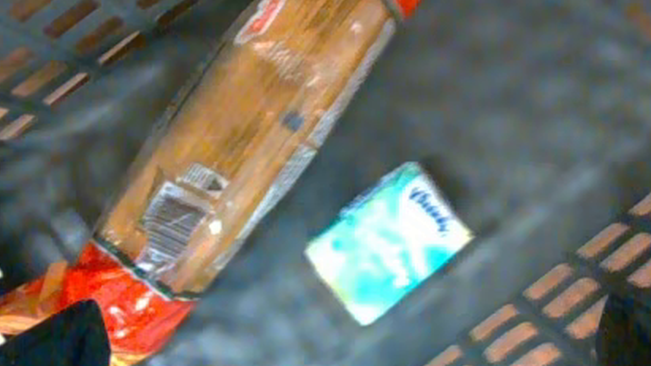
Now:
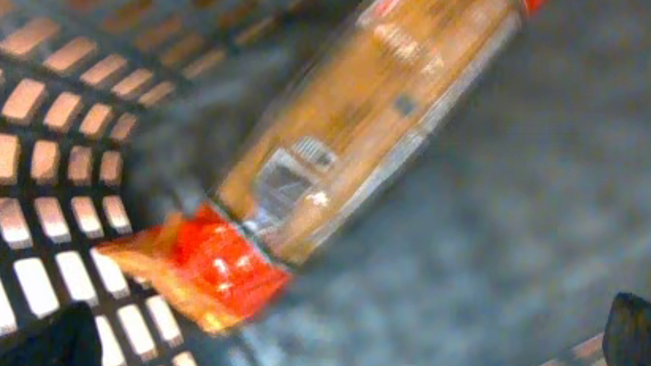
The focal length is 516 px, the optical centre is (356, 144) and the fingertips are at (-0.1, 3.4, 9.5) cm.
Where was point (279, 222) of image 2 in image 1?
[176, 258]
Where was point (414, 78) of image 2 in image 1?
[299, 94]
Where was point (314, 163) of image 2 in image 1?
[205, 191]
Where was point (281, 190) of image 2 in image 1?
[173, 224]
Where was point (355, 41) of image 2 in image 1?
[234, 61]
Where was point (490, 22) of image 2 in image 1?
[368, 32]
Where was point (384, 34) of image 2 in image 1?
[264, 52]
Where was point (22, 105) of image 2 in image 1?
out of view
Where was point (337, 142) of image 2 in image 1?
[227, 167]
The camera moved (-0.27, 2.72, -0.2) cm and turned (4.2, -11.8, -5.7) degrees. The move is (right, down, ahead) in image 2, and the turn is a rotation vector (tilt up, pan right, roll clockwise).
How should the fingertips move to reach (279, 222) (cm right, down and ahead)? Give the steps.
Same point in image 1: (176, 258)
Lens distortion: small
Without the rotation = (176, 258) rotated by (-4.2, 11.8, 5.7) degrees = (275, 279)
Shift in y = 279 − 222 = 57 px
Pixels from centre = 279 − 144 = 135 px
Depth = (focal length × move down − pixels from centre × move ahead) ÷ shift = (516 × 2.72 − 135 × (-0.2)) ÷ 57 = (1403.52 − (-27)) ÷ 57 = 1430.52 ÷ 57 = 25.1 cm
Right of the camera = (x − centre x) × depth ÷ focal length = (279 − 356) × 25.1 ÷ 516 = -3.7 cm
Down from the camera = (y − centre y) × depth ÷ focal length = (222 − 144) × 25.1 ÷ 516 = 3.8 cm
Offset = (right, down, depth) − fingertips = (-3.7, 3.8, 25.1) − (-0.1, 3.4, 9.5) = (-3.6, 0.4, 15.6) cm
Between the fingers? no
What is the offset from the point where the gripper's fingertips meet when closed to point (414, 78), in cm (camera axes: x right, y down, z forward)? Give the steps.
Same point in image 1: (299, 94)
Lens distortion: small
Without the rotation = (299, 94) rotated by (-4.2, 11.8, 5.7) degrees = (409, 132)
Shift in y = 132 − 78 = 54 px
Pixels from centre = 132 − 144 = -12 px
Depth = (focal length × move down − pixels from centre × move ahead) ÷ shift = (516 × 2.72 − (-12) × (-0.2)) ÷ 54 = (1403.52 − 2.4) ÷ 54 = 1401.12 ÷ 54 = 25.9 cm
Right of the camera = (x − centre x) × depth ÷ focal length = (414 − 356) × 25.9 ÷ 516 = 2.9 cm
Down from the camera = (y − centre y) × depth ÷ focal length = (78 − 144) × 25.9 ÷ 516 = -3.3 cm
Offset = (right, down, depth) − fingertips = (2.9, -3.3, 25.9) − (-0.1, 3.4, 9.5) = (3.0, -6.7, 16.4) cm
Between the fingers? no
